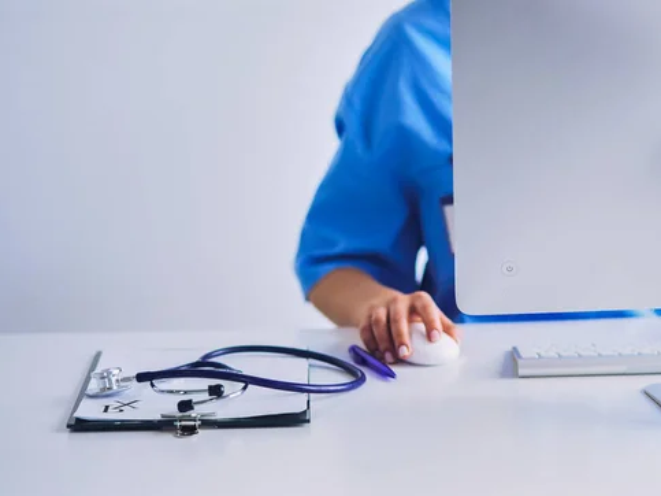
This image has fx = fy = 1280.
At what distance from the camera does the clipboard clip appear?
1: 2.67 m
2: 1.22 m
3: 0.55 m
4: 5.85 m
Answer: 2: 1.22 m
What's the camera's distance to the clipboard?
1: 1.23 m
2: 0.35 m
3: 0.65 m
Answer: 1: 1.23 m
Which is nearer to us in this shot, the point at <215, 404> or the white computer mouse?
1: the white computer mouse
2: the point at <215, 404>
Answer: 2: the point at <215, 404>
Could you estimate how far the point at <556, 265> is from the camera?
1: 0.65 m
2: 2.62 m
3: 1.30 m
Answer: 3: 1.30 m
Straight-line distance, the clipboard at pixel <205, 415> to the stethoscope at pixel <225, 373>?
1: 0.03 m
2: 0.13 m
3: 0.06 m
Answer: 3: 0.06 m
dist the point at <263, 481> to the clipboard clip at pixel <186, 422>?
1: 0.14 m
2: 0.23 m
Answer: 1: 0.14 m
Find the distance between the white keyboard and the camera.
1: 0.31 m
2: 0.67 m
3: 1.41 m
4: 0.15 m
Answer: 3: 1.41 m
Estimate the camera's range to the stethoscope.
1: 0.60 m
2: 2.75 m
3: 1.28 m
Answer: 3: 1.28 m
